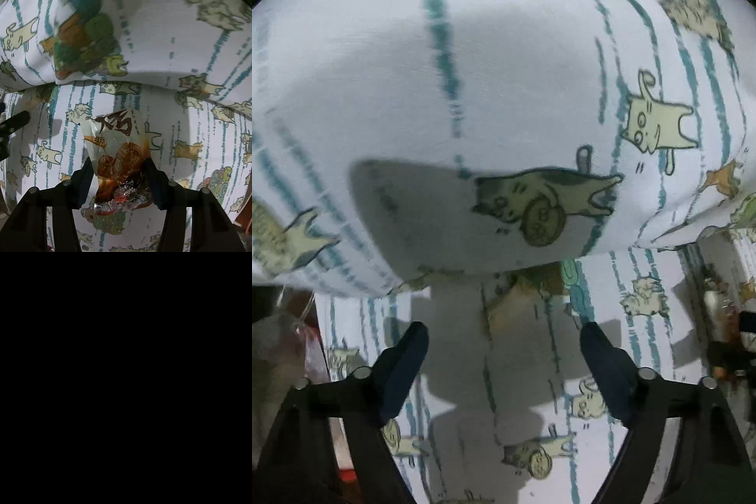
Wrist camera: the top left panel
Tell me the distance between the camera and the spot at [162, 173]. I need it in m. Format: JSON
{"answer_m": 0.087}

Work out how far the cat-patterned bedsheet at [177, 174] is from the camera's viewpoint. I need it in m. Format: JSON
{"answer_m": 0.112}

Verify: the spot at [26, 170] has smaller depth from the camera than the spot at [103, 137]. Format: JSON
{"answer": false}

